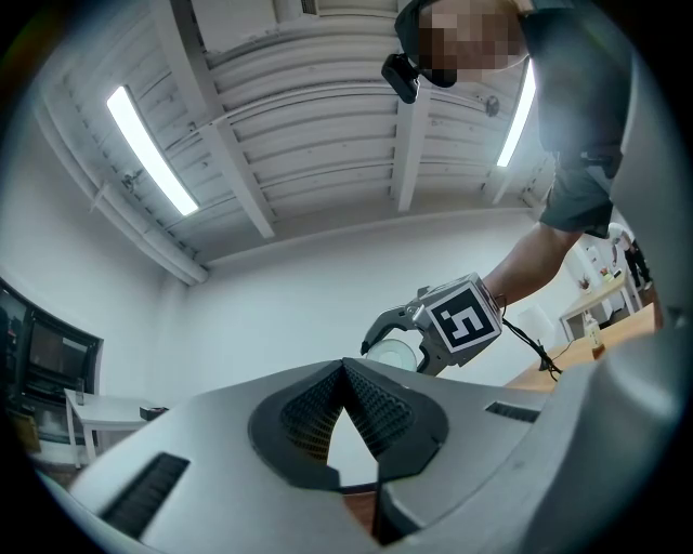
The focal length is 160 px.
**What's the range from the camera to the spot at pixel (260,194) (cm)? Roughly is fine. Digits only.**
137

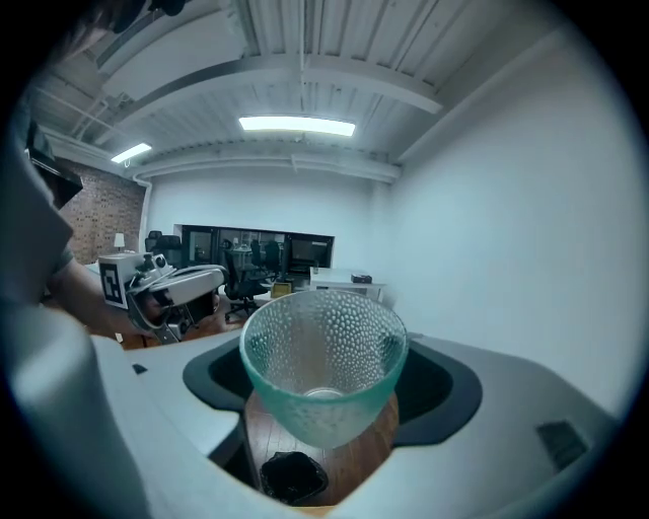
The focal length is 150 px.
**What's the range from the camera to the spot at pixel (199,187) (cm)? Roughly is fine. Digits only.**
240

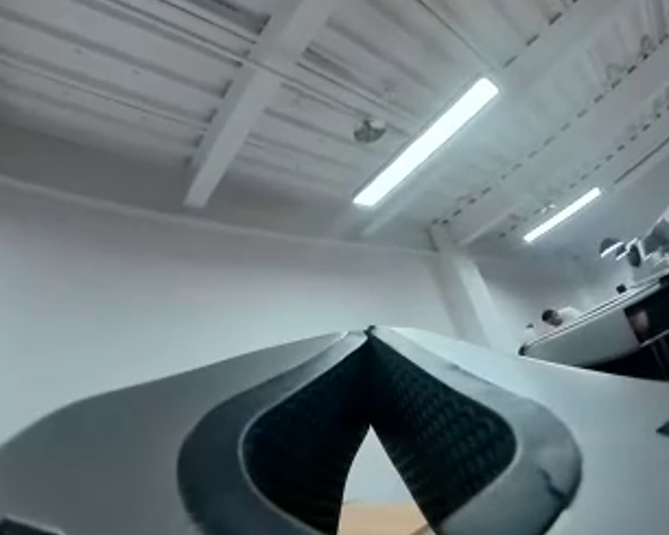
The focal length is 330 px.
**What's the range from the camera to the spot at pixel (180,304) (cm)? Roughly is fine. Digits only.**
196

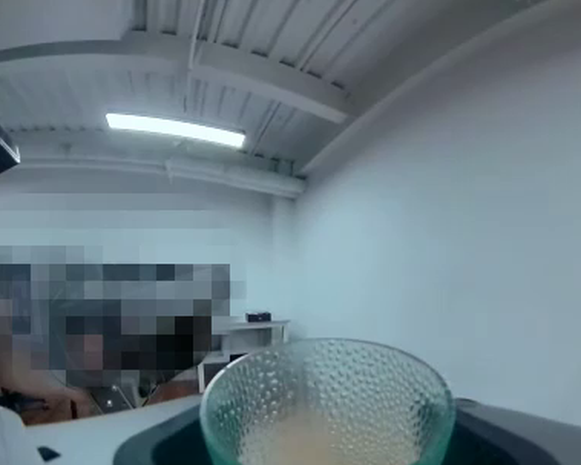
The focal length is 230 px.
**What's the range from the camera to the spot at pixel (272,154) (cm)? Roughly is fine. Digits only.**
302

